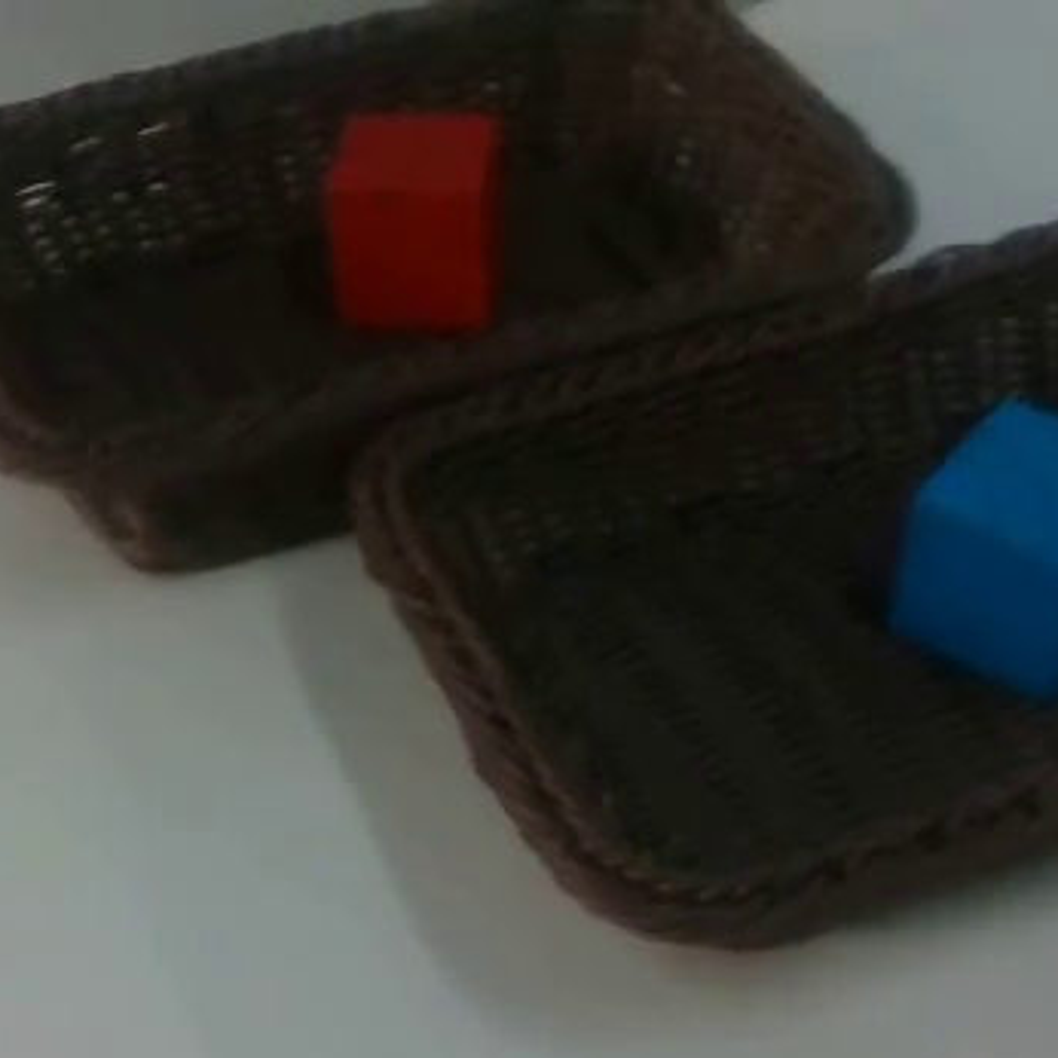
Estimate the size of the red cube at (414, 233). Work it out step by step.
Physical size ≈ 6.6 cm
Edge pixels: (414, 114), (414, 328)
Apparent size = 328 - 114 = 214 px
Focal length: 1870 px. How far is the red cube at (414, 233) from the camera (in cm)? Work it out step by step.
Depth = focal length · physical size / apparent size = 1870 · 6.6 / 214 = 57.7 cm
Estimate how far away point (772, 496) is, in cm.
55.1
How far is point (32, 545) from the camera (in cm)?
58.2
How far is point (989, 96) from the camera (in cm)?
71.2
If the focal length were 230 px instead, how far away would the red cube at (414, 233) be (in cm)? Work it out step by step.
Depth = focal length · physical size / apparent size = 230 · 6.6 / 214 = 7.1 cm
